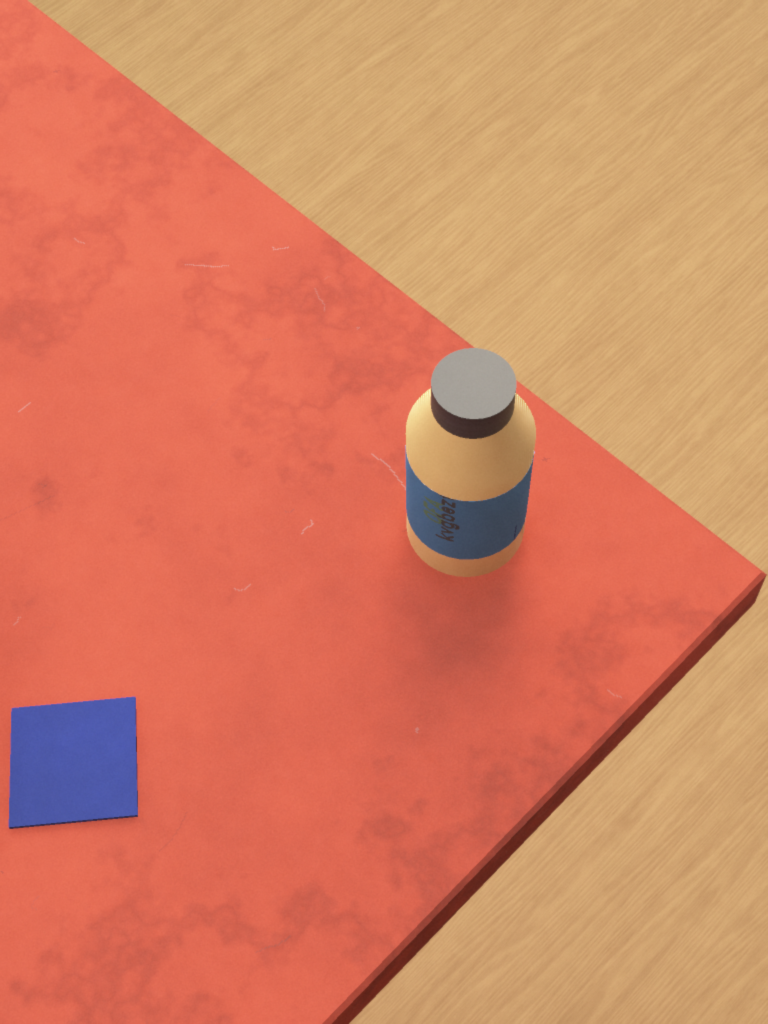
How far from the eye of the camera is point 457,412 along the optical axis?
0.550 metres

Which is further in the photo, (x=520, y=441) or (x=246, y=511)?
(x=246, y=511)

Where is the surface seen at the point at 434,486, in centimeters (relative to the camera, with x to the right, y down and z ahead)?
(1.8, -0.9, 58.0)

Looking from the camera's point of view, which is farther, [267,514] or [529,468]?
[267,514]

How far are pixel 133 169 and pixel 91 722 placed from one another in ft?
0.909

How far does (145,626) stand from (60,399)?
11.6 cm

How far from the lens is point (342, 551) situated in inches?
25.20

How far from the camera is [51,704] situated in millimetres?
607

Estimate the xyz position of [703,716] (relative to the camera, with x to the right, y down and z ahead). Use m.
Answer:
(0.292, 0.187, 1.447)

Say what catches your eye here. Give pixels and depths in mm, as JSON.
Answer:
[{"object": "bottle", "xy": [469, 465], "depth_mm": 567}]

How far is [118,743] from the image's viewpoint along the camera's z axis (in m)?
0.599

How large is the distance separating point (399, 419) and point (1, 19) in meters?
0.310

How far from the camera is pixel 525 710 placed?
60.5cm

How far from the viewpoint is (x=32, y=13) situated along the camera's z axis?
79.3 cm

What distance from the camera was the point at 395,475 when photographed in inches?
25.88

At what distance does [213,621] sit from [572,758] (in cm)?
15.0

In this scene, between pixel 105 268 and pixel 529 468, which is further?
pixel 105 268

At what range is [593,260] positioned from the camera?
170.7 cm
